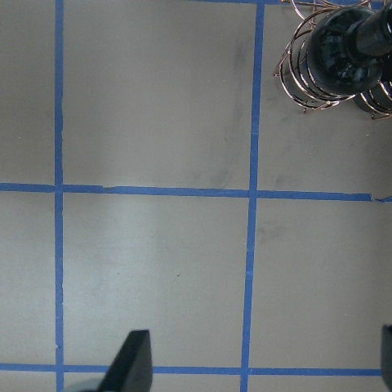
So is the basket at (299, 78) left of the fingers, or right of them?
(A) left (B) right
B
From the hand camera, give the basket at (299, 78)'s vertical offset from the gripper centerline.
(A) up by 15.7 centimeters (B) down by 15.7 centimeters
A
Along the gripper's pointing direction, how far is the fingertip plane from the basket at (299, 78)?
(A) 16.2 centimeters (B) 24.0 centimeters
B
